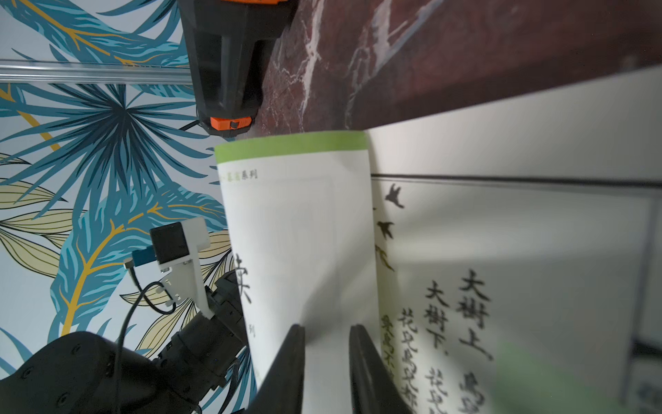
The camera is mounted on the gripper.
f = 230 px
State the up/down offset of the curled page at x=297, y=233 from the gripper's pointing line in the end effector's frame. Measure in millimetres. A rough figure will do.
34 mm up
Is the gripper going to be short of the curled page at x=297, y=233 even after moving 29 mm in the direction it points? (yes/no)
no
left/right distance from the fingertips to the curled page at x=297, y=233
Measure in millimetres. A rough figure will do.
12 mm to the left
